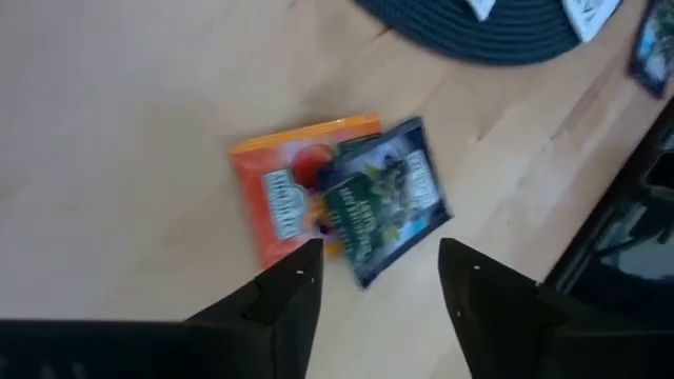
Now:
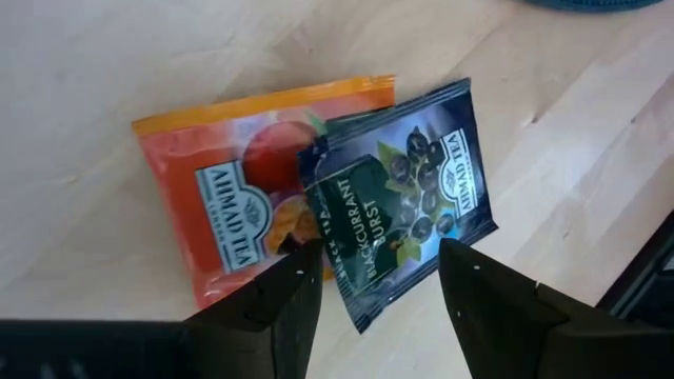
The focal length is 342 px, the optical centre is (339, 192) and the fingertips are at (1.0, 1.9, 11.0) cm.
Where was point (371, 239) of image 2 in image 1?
[364, 226]
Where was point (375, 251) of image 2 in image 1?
[368, 234]
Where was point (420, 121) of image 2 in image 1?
[391, 147]
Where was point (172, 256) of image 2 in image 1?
[246, 230]
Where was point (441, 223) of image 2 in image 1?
[412, 214]
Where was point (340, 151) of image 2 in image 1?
[341, 170]
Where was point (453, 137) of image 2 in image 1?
[414, 155]
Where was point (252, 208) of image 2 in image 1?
[296, 198]
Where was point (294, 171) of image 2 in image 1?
[318, 178]
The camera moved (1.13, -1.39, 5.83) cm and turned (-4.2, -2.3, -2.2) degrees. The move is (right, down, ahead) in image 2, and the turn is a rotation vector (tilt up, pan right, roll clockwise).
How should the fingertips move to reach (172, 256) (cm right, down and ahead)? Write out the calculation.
Match in image 1: (246, 230)
Lens distortion: small
With the camera's turn undone = (246, 230) rotated by (4.2, 2.3, 2.2) degrees = (260, 201)
Shift in x = 260 − 172 = 88 px
Pixels from centre = 260 − 339 = -79 px
Depth = (focal length × move right − pixels from centre × move ahead) ÷ shift = (342 × 1.13 − (-79) × 5.83) ÷ 88 = (386.46 − (-460.57)) ÷ 88 = 847.03 ÷ 88 = 9.6 cm
Right of the camera = (x − centre x) × depth ÷ focal length = (172 − 339) × 9.6 ÷ 342 = -4.7 cm
Down from the camera = (y − centre y) × depth ÷ focal length = (256 − 192) × 9.6 ÷ 342 = 1.8 cm
From the fingertips = (right, down, depth) − fingertips = (-4.7, 1.8, 9.6) − (1.0, 1.9, 11.0) = (-5.7, -0.1, -1.4) cm
Between the fingers? no
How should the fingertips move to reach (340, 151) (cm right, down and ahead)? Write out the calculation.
Match in image 1: (341, 170)
Lens distortion: small, but there's too little parallax to triangulate reliably
Depth by eye ≈ 10.2 cm
Right of the camera = (x − centre x) × depth ÷ focal length = (340 − 339) × 10.2 ÷ 342 = 0.0 cm
Down from the camera = (y − centre y) × depth ÷ focal length = (151 − 192) × 10.2 ÷ 342 = -1.2 cm
From the fingertips = (right, down, depth) − fingertips = (0.0, -1.2, 10.2) − (1.0, 1.9, 11.0) = (-1.0, -3.1, -0.8) cm
Between the fingers? no
